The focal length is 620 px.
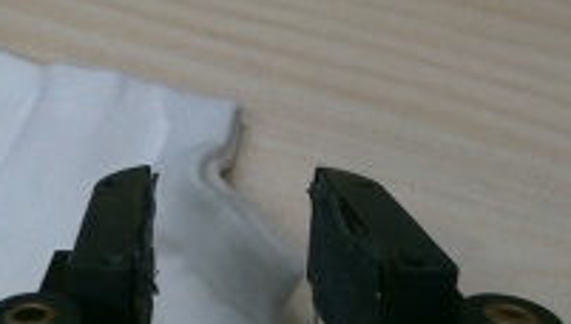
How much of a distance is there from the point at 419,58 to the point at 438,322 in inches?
4.03

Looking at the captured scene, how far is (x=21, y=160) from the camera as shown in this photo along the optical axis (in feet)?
0.497

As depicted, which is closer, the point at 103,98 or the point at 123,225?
the point at 123,225

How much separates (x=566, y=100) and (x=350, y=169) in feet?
0.174

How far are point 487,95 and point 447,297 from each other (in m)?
0.096

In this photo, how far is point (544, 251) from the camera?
141mm

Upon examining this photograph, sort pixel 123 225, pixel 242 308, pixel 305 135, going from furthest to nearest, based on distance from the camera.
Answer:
1. pixel 305 135
2. pixel 242 308
3. pixel 123 225

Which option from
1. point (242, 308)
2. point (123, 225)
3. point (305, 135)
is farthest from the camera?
point (305, 135)

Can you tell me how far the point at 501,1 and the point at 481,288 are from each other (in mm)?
79

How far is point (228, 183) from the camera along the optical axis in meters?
0.149

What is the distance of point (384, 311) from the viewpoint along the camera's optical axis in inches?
2.91

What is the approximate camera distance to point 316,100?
0.526ft

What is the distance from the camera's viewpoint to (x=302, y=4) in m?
0.176

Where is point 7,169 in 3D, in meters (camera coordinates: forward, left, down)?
(0.151, 0.072, 0.002)

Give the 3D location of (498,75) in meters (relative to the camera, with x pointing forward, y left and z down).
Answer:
(0.162, -0.051, -0.021)

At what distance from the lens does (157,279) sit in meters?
0.138

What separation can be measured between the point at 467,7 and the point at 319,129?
53mm

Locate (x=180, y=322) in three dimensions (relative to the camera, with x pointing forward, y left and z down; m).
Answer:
(0.133, 0.023, 0.035)

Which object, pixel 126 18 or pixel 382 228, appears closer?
pixel 382 228

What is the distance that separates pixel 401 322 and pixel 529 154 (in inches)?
3.54

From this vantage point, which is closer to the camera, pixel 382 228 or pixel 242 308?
pixel 382 228

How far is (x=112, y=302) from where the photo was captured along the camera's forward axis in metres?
0.070

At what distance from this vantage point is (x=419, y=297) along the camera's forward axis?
7.4cm
